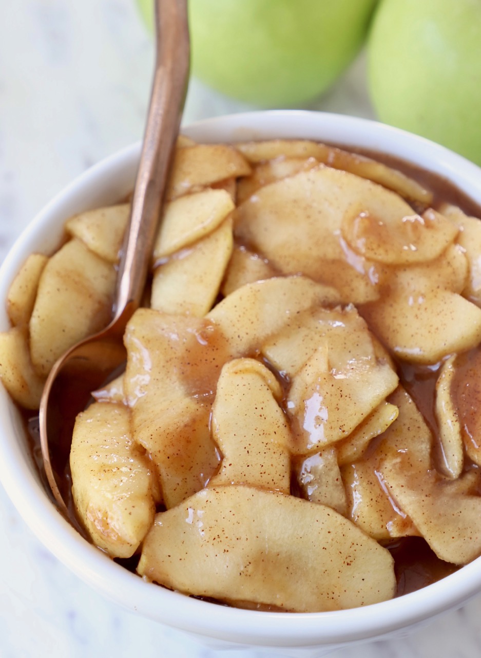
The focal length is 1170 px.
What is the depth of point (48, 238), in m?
0.337
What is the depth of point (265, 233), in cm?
33.9
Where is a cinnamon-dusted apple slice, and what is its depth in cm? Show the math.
Pixel: (265, 552)
Edges: (147, 535), (393, 572)
Size in the image = √((393 − 147)² + (572 − 535)²) = 249 px
Real size ≈ 6.0 cm
Distance = focal length × real size ÷ size in the image = 1170 × 6.0 ÷ 249 = 28.2 cm
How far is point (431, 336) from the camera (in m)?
0.318
